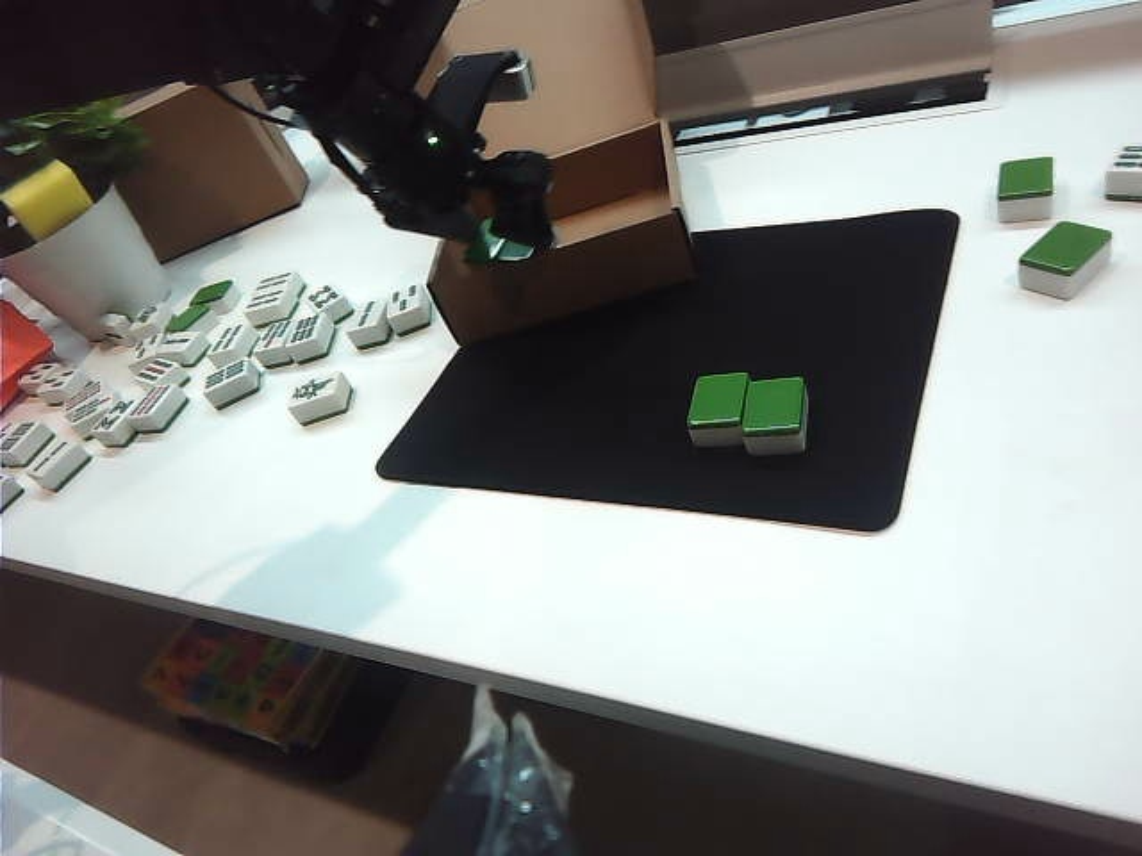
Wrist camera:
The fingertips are 10 inches off the table.
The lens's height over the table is 14 inches.
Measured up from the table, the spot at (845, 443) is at 0 inches.
